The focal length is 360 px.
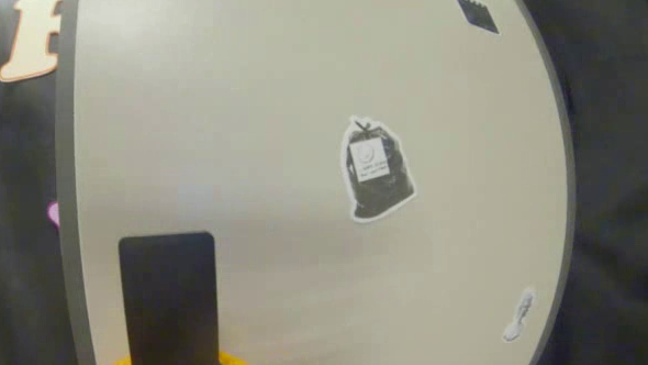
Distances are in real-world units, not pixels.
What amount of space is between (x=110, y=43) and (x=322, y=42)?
4.09 inches

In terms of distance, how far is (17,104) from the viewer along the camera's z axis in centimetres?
56.3

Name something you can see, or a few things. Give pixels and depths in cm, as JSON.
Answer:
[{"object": "dark flat strip", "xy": [169, 336], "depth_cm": 10.8}, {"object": "dark bag-shaped sticker", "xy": [377, 169], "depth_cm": 18.1}, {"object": "cabinet door", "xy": [310, 161], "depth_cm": 16.6}]

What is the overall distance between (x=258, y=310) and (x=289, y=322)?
0.017 meters

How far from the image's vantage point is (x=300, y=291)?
159 millimetres

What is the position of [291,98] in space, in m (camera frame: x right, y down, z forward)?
(-0.013, -0.045, 0.165)

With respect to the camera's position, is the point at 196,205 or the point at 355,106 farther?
the point at 355,106

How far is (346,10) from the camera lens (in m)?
0.185

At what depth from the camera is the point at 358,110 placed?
0.179 m

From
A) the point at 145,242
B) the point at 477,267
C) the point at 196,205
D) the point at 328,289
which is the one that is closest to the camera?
the point at 145,242

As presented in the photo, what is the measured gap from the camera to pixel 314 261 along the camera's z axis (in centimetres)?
16.3

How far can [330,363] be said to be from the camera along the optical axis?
165 millimetres

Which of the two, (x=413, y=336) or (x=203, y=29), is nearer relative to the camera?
(x=203, y=29)

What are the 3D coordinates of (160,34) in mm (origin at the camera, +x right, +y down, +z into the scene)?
(-67, -80, 140)

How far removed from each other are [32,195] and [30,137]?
0.148 metres

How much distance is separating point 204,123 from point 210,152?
0.048 feet

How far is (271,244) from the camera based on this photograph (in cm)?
15.5

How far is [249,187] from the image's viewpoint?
5.98 inches
